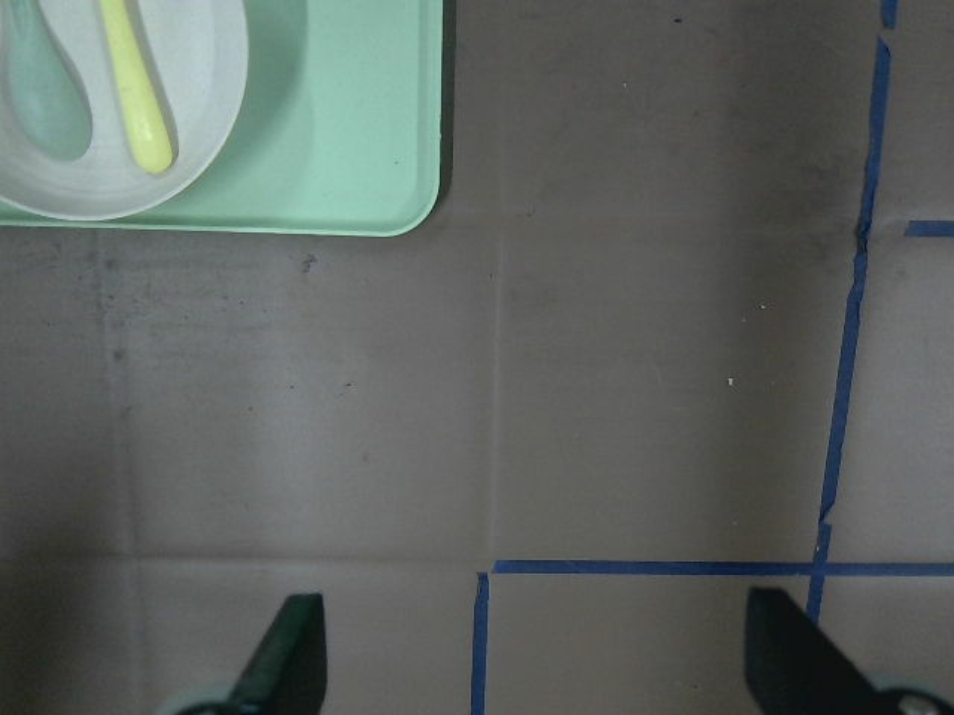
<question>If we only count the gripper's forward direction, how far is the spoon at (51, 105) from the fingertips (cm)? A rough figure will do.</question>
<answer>27 cm</answer>
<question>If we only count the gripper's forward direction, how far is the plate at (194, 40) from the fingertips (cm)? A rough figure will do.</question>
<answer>27 cm</answer>
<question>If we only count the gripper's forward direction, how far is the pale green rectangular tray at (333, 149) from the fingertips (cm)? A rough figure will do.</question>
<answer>28 cm</answer>
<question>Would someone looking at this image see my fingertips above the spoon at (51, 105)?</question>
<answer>no</answer>
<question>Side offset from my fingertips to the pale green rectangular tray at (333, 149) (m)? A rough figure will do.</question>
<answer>left by 0.10 m</answer>
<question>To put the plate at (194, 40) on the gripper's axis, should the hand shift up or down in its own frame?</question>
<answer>up</answer>
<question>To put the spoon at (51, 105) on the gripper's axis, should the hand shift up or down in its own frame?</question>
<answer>up</answer>
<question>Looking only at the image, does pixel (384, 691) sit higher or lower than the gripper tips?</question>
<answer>lower</answer>
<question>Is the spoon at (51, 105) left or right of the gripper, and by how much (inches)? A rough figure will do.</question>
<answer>left by 11 in</answer>
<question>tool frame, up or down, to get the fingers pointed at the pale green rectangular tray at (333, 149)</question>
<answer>up</answer>
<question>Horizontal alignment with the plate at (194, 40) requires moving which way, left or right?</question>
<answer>left</answer>
